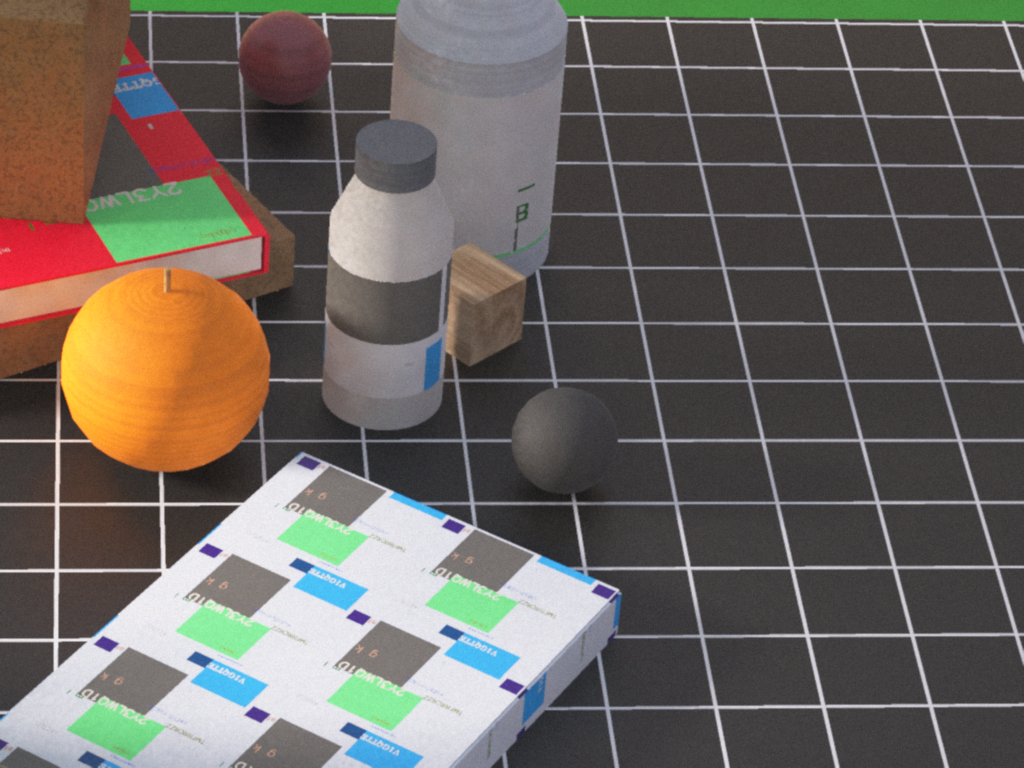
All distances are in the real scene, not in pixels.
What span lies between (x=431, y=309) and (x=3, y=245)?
0.169m

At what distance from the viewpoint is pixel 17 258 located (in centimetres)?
148.0

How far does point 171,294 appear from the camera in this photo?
1421mm

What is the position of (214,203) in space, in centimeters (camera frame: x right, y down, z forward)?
(-11.6, -7.0, 151.9)

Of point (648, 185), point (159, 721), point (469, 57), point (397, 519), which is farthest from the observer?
point (648, 185)

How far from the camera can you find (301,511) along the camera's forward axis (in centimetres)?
140.7

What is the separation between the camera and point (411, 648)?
4.428ft

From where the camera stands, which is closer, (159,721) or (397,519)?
(159,721)

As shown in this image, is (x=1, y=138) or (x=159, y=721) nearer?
(x=159, y=721)

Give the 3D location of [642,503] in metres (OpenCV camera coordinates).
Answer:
(0.049, 0.045, 1.456)

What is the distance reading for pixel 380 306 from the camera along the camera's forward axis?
1447mm

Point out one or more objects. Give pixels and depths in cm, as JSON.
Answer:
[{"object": "bottle", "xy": [388, 282], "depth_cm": 144.1}]

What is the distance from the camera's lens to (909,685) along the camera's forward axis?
1.382 metres

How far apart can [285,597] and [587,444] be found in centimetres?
13.7

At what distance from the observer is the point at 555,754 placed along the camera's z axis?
4.398 ft

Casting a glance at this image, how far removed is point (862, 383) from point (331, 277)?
220mm

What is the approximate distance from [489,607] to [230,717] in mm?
109

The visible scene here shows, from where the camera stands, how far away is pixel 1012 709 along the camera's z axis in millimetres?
1376
